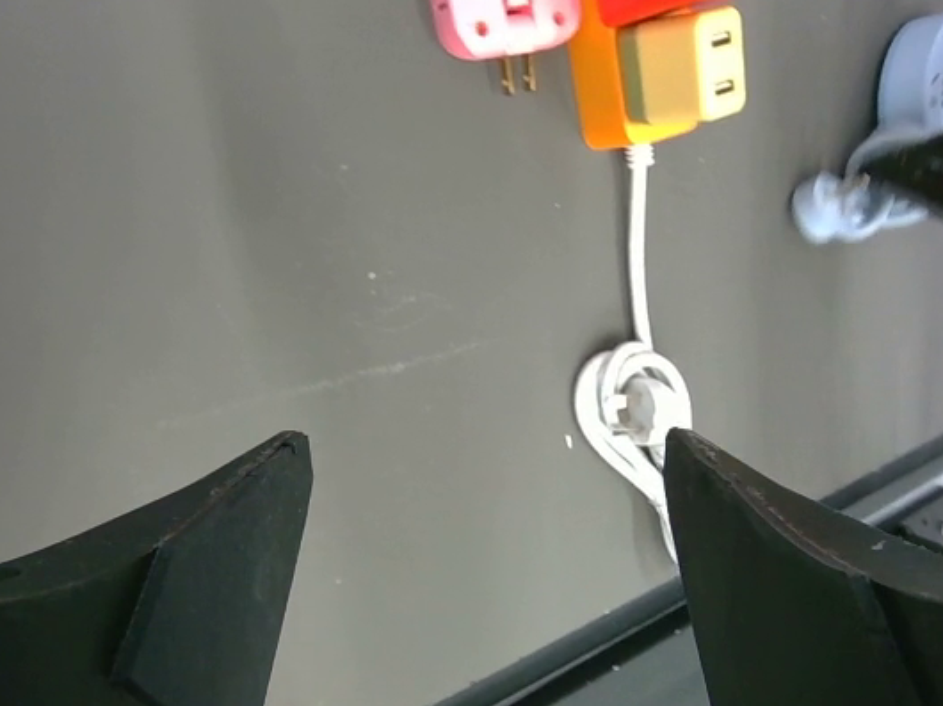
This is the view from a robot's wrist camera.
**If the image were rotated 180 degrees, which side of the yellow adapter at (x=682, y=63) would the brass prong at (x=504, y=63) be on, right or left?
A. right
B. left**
A

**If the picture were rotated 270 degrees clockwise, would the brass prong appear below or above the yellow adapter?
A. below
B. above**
A

